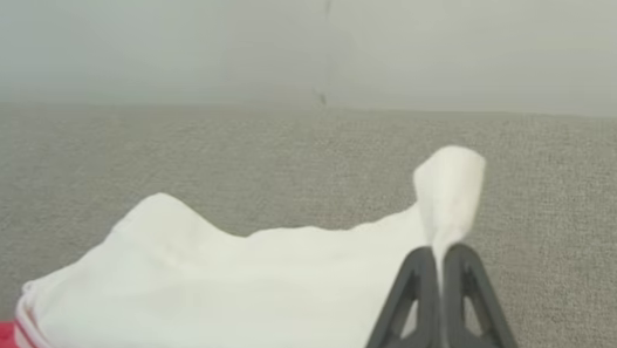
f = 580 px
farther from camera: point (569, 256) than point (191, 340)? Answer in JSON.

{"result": true}

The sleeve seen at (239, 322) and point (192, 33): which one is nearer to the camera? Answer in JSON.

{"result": "sleeve seen at (239, 322)"}

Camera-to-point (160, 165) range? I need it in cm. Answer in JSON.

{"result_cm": 35.9}

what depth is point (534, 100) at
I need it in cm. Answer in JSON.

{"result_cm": 47.5}

